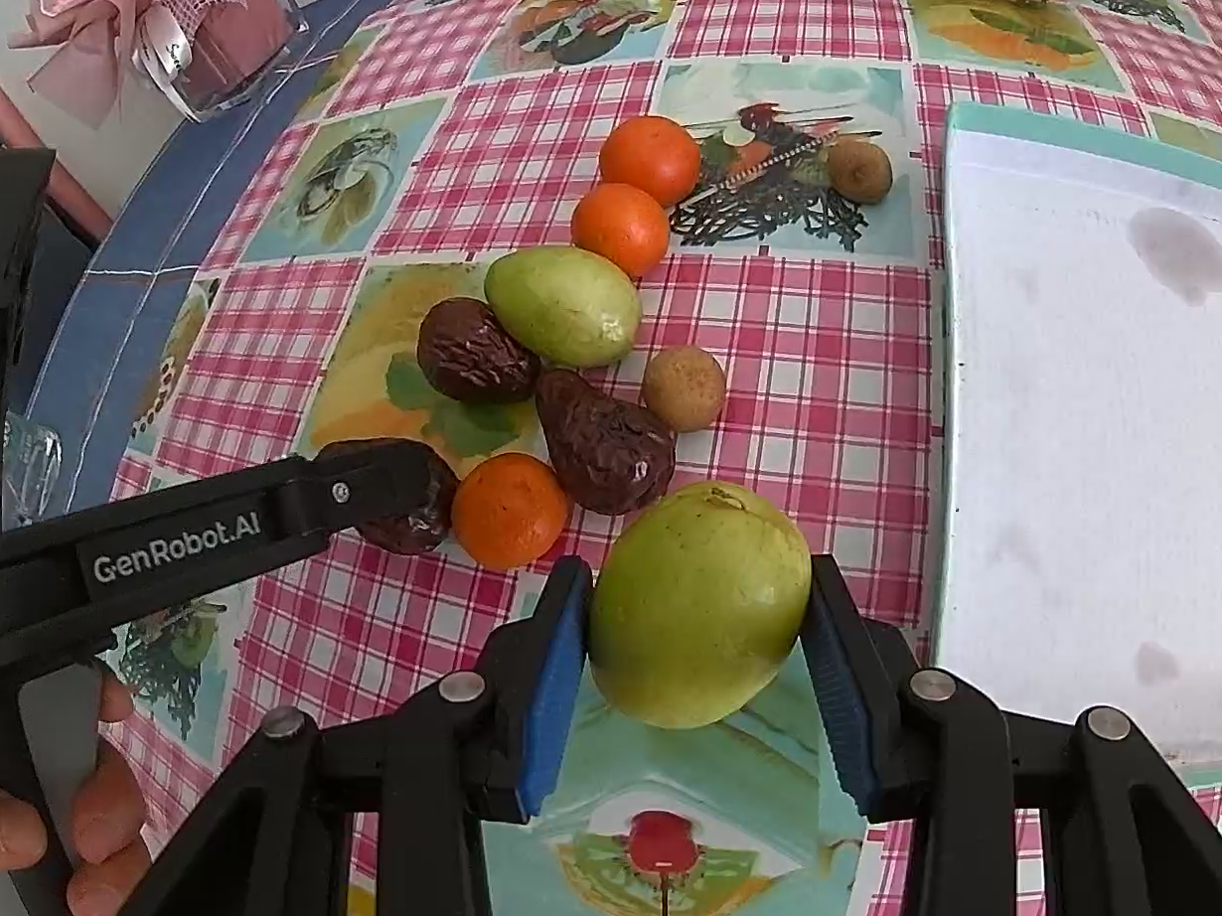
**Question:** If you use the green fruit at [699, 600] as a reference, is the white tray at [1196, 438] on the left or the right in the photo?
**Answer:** right

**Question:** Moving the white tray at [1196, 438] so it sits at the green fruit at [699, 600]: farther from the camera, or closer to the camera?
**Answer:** closer

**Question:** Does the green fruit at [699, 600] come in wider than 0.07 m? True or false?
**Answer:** false

